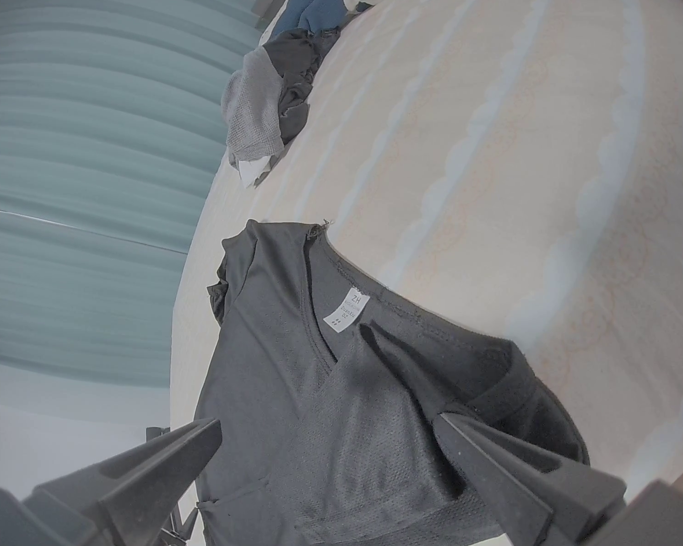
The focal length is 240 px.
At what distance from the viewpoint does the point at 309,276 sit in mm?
205

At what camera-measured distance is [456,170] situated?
0.127 metres

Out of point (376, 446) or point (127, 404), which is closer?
point (376, 446)

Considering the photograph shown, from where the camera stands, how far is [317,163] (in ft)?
0.830

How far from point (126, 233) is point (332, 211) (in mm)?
1742

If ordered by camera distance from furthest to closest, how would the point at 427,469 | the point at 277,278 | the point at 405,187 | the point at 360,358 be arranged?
the point at 277,278
the point at 405,187
the point at 360,358
the point at 427,469

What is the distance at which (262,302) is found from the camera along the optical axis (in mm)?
249

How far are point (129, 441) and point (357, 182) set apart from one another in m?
2.789

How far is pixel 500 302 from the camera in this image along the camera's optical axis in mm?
93

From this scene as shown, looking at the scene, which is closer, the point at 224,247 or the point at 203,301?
the point at 224,247

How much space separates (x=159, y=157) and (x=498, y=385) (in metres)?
1.721

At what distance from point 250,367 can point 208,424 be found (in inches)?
7.32

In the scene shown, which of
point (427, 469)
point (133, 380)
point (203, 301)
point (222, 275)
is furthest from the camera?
point (133, 380)

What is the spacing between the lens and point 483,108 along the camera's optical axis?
0.390 ft

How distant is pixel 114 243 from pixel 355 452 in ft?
6.246

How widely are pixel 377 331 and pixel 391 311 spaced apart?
0.014m

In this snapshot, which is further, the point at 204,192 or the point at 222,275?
the point at 204,192

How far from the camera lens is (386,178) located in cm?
17.0

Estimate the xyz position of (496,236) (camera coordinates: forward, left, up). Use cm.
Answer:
(10.1, -7.2, 1.8)

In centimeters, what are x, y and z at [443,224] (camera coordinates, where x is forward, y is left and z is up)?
(12.6, -5.6, 2.7)

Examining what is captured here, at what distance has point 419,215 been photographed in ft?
0.459

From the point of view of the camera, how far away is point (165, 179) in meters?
1.206

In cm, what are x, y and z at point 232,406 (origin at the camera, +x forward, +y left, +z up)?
(26.1, 14.2, -17.4)
